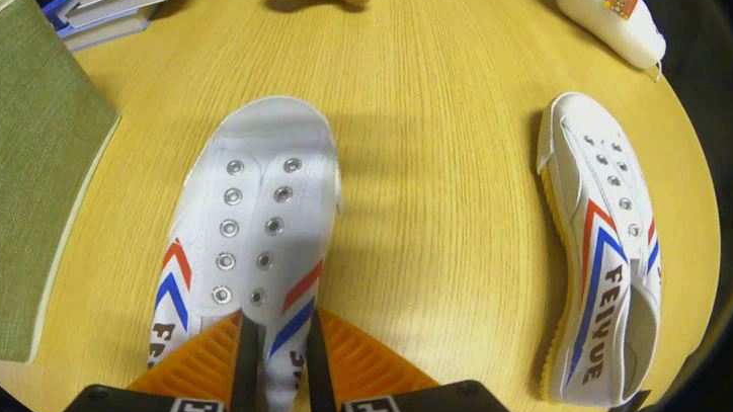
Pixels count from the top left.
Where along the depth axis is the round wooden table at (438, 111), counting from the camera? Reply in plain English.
24.1 centimeters from the camera.

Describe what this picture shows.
A gripper with orange fingers is at one white canvas shoe with red and blue stripes, while a matching shoe lies to the right on a wooden table.

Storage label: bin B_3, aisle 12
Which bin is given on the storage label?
The label gives bin B_3.

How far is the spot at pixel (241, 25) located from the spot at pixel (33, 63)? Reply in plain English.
Straight line: 23.4 centimeters.

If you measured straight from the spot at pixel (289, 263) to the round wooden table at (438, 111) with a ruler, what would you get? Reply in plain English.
It's about 17.4 centimeters.

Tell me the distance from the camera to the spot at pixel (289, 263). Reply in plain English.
Maybe 14.1 centimeters.

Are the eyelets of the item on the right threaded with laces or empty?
Its eyelets are empty, with no laces threaded through them.

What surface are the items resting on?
A light wooden table

